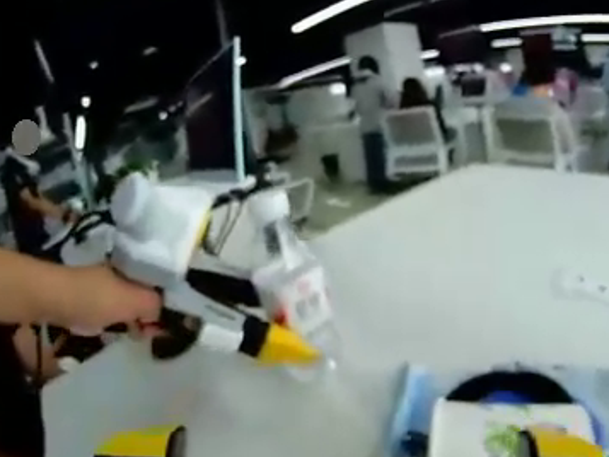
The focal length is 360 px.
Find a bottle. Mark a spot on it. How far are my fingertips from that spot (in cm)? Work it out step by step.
Where the fingertips would meet: pixel (377, 420), depth ≈ 12.8 cm
Bottle: pixel (289, 275), depth ≈ 28.8 cm
Forward = object depth − fingertip depth = 28.8 − 12.8 = 16.0 cm
Right of the fingertips ≈ -5.8 cm
Down from the fingertips ≈ -5.3 cm
Distance = √(forward² + right² + down²) = √(16.0² + (-5.8)² + (-5.3)²) = 17.8 cm
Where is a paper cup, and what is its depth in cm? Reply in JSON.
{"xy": [475, 437], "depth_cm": 14.7}
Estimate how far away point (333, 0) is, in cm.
370.6
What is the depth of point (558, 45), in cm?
222.3
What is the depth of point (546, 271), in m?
0.413
